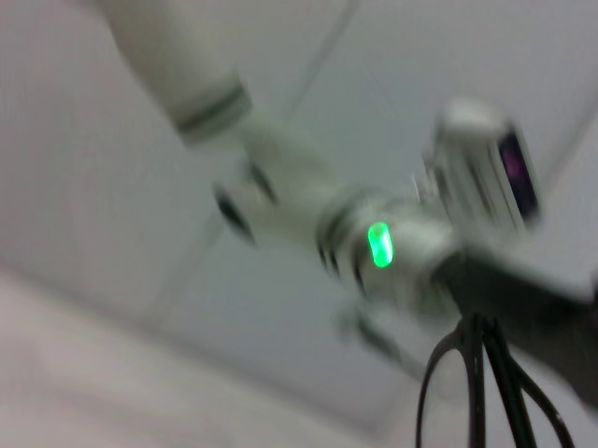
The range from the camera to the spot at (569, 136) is 31.4 in.
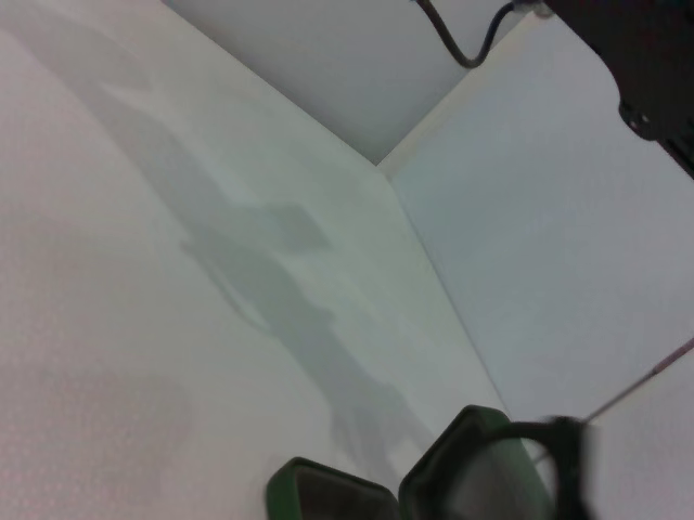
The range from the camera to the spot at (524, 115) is 24.8 in.
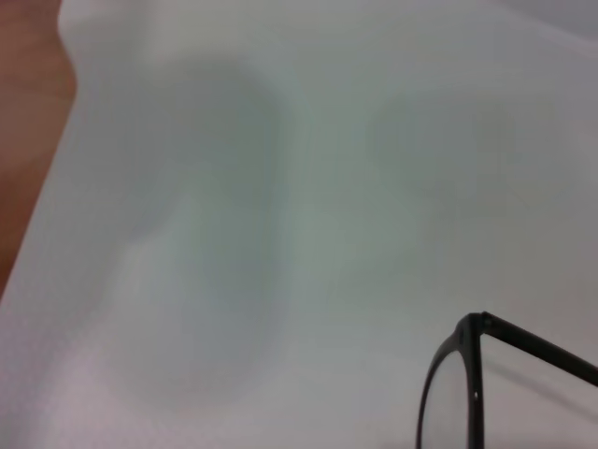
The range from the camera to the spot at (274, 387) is 9.0 in.
